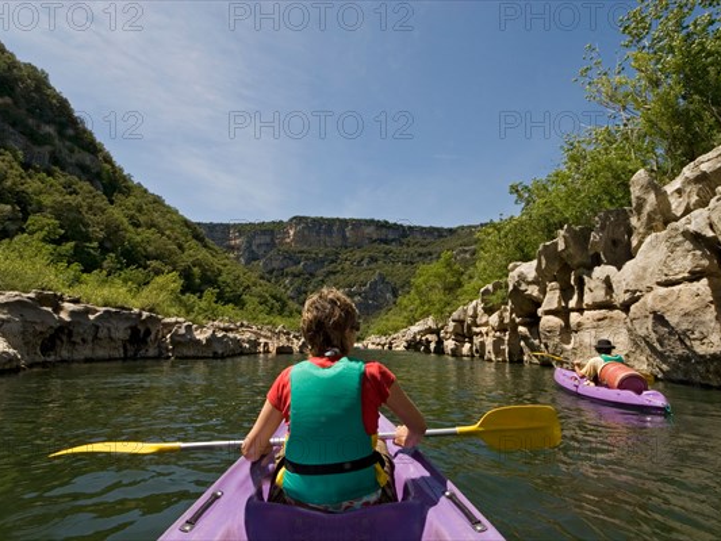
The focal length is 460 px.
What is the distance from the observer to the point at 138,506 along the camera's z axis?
4.35m

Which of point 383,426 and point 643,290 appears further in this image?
point 643,290

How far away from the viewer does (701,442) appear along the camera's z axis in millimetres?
6722

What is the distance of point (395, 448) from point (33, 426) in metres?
6.59

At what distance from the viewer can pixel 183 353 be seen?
91.1 feet

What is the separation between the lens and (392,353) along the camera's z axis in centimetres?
4531

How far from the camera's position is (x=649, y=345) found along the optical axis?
14415 mm

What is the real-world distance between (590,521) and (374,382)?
2805 mm

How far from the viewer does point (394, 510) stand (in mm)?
2578

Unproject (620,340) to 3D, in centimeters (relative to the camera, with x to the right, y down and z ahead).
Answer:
(964, 259, 1705)

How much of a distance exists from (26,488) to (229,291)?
252 ft

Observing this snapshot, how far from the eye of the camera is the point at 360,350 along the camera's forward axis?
179 ft

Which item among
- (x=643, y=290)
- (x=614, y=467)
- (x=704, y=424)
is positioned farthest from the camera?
(x=643, y=290)

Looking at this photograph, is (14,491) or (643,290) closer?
(14,491)

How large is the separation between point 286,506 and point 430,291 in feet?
197

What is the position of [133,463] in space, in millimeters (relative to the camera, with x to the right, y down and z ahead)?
(-2878, 2443, 5828)

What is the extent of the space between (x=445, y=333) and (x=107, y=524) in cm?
4178

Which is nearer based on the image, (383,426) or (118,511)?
(118,511)

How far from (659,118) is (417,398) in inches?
718

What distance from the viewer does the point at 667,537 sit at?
3.69 m

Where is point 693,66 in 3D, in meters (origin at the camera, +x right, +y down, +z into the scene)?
(14.44, -8.83, 19.93)

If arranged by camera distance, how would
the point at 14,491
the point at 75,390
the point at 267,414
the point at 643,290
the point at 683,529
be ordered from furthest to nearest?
the point at 643,290, the point at 75,390, the point at 14,491, the point at 683,529, the point at 267,414

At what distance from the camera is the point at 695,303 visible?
40.3 feet
